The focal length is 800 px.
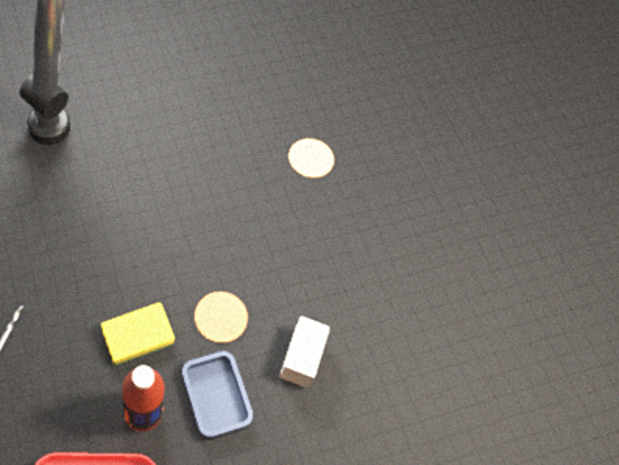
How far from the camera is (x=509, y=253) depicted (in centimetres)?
157.8

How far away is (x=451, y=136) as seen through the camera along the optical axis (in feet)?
5.522

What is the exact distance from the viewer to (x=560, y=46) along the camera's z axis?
73.02 inches

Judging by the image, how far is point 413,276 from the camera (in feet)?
4.982

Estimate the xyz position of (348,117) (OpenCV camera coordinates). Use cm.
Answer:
(7.9, -23.8, 166.0)

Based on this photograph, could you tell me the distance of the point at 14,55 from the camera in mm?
1585

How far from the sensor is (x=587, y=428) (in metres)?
1.448

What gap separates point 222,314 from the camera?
1411 mm

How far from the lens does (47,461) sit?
1.240 m

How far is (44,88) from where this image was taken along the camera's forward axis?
1376mm

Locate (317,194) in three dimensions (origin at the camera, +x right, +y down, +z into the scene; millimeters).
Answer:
(14, -76, 1562)
